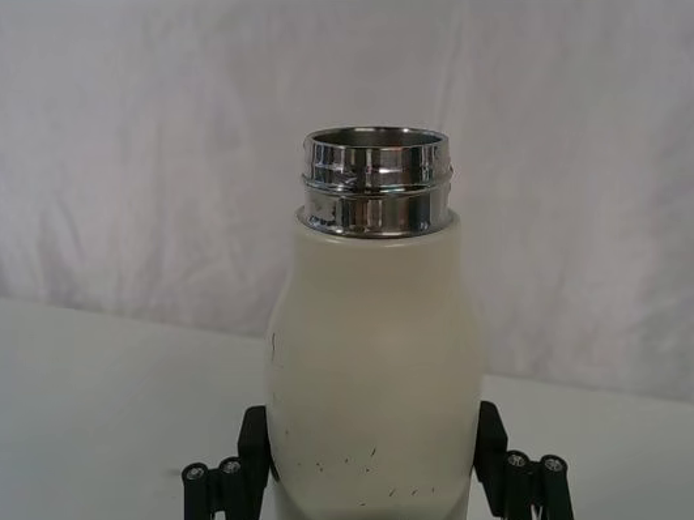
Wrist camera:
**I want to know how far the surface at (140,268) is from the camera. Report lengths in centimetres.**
56.8 centimetres.

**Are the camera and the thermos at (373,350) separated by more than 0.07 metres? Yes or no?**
Yes.

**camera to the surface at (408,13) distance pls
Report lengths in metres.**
0.398 metres.

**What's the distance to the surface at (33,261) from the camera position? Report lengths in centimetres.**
61.2 centimetres.

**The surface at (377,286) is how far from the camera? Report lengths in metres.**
0.131 metres.

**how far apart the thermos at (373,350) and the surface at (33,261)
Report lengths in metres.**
0.612 metres.

